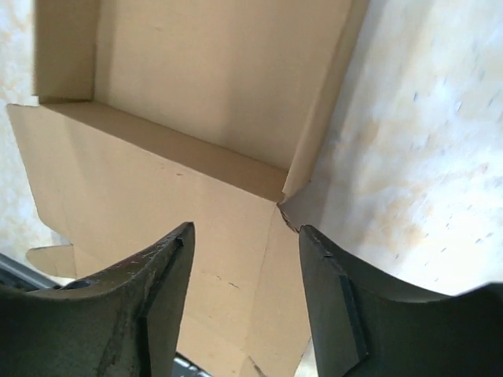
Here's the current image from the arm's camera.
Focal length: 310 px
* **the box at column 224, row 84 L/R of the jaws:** Left.
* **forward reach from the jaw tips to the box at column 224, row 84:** 16.3 cm.
